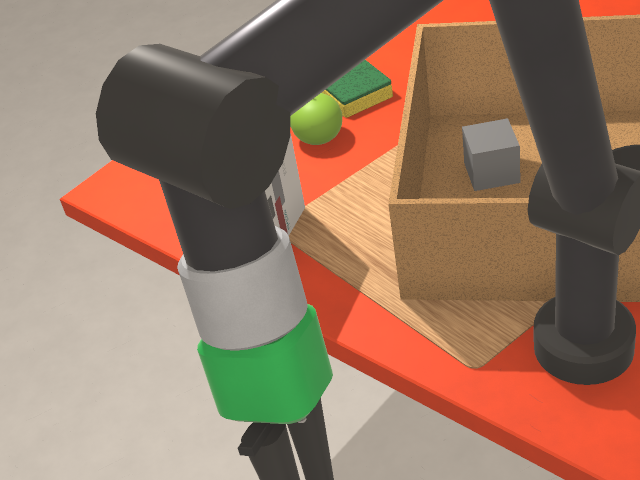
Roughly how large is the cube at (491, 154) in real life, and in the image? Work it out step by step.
Actual size: about 6.8 cm
Edges: (486, 122), (497, 186)
Size in the image = sqrt((497 - 486)^2 + (186 - 122)^2) = 65 px
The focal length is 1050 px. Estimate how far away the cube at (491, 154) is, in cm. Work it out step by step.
Depth = focal length * actual size / size in the image = 1050 * 6.8 / 65 = 109.8 cm
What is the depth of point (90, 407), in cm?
193.1
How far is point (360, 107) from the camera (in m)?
1.243
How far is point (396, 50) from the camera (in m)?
1.337
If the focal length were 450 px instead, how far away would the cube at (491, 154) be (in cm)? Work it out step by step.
Depth = focal length * actual size / size in the image = 450 * 6.8 / 65 = 47.1 cm
